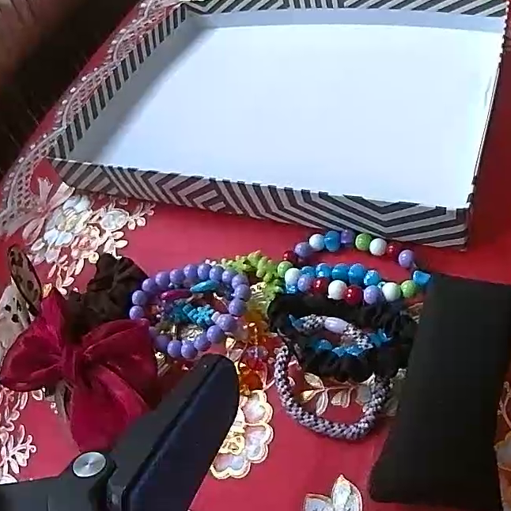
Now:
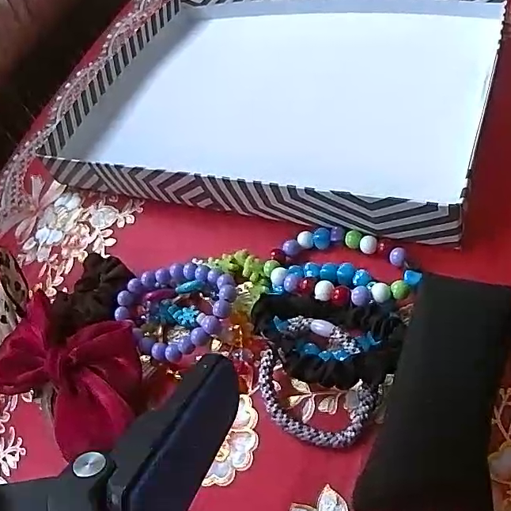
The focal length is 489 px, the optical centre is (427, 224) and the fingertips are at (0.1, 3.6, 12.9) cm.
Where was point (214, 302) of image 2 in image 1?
[230, 301]
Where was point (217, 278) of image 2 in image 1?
[232, 278]
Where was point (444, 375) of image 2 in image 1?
[453, 368]
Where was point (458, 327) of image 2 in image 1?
[464, 326]
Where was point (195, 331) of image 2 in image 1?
[211, 329]
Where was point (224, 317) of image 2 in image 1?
[239, 315]
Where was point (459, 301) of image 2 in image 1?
[466, 300]
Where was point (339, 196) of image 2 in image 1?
[351, 200]
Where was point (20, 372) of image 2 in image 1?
[34, 369]
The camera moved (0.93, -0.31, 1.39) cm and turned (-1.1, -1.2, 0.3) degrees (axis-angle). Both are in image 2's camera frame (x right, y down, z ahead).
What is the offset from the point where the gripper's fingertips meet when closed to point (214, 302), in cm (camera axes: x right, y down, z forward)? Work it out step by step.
Same point in image 1: (230, 301)
Lens distortion: too large to triangulate
Estimated depth ≈ 24.3 cm
Right of the camera ≈ -11.4 cm
Down from the camera ≈ 4.2 cm
From the fingertips = (right, down, depth) - fingertips = (-11.4, 4.2, 24.3) - (0.1, 3.6, 12.9) = (-11.5, 0.6, 11.4) cm
Between the fingers? no
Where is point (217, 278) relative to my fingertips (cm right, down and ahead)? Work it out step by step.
Same point in image 1: (232, 278)
Lens distortion: too large to triangulate
Estimated depth ≈ 24.0 cm
Right of the camera ≈ -11.1 cm
Down from the camera ≈ 2.8 cm
From the fingertips = (right, down, depth) - fingertips = (-11.1, 2.8, 24.0) - (0.1, 3.6, 12.9) = (-11.2, -0.8, 11.1) cm
Between the fingers? no
